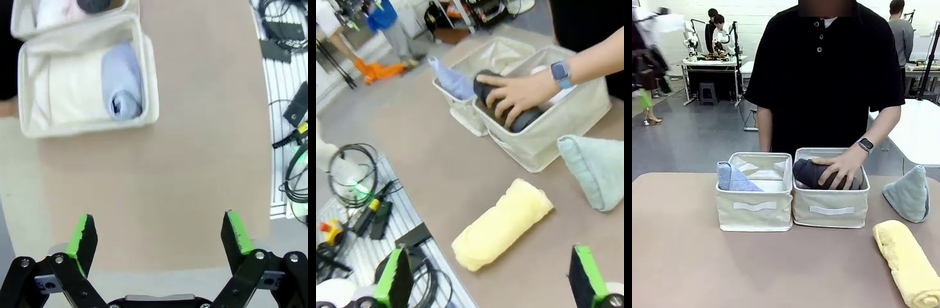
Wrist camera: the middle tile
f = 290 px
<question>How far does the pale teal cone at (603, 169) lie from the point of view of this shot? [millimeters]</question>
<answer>Depth: 482mm.</answer>
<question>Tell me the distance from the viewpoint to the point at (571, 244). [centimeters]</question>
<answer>Approximately 54.6cm.</answer>
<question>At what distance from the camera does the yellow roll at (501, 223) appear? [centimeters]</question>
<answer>It's 57.5cm away.</answer>
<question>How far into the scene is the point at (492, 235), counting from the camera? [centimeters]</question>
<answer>That's 56.9cm.</answer>
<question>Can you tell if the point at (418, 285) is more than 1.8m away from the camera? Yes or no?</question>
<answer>no</answer>
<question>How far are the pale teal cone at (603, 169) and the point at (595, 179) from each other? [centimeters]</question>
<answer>They're about 2.3cm apart.</answer>
